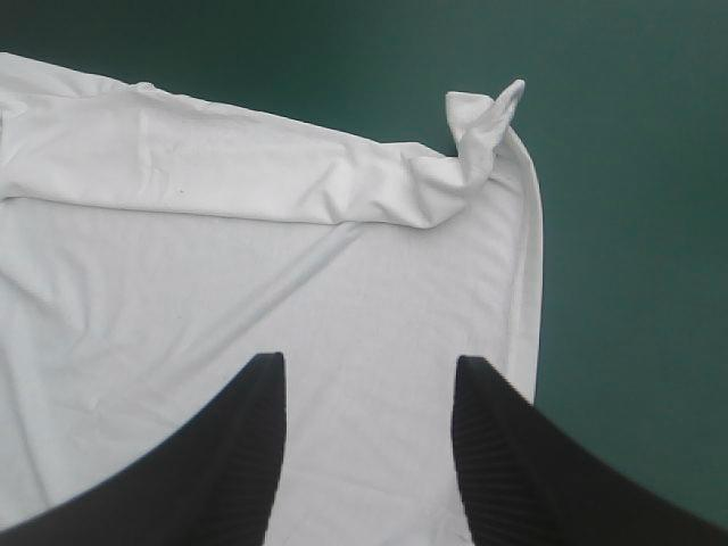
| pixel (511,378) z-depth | 0.386 m |
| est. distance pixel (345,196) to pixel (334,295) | 0.081 m |
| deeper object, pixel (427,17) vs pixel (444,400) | pixel (427,17) |
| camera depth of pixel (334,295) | 0.424 m |
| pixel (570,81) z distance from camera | 0.446 m |
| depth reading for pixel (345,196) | 0.448 m |
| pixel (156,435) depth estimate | 0.416 m |
